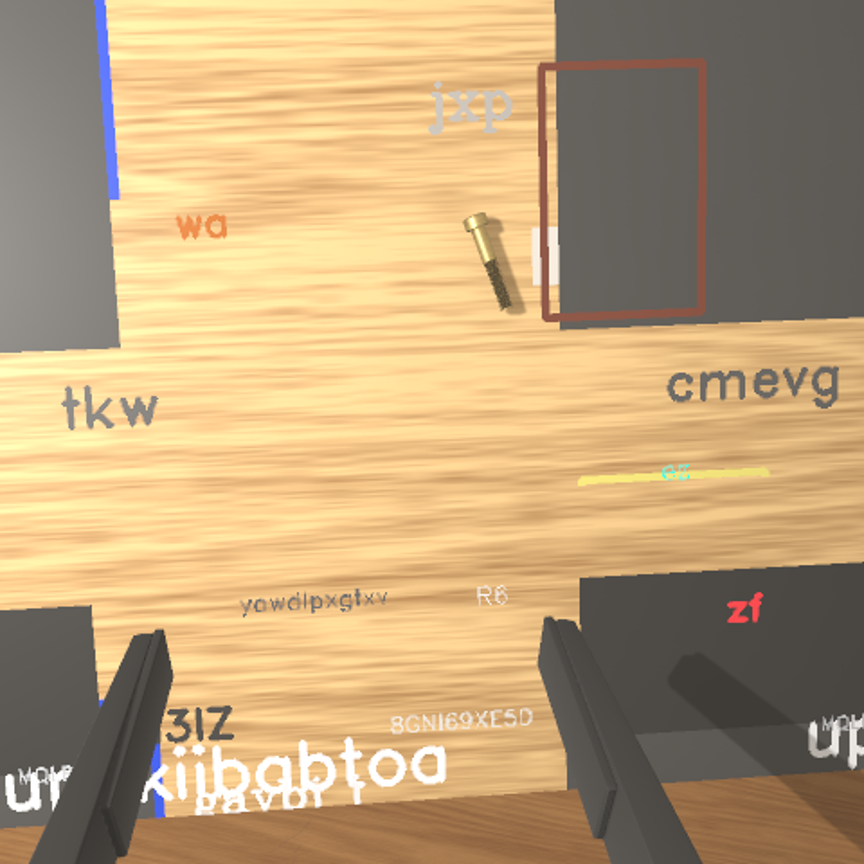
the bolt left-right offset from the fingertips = right 5 cm
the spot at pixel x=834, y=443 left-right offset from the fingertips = right 17 cm
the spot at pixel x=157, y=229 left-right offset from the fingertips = left 6 cm
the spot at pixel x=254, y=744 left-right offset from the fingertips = left 3 cm
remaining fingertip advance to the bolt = 14 cm
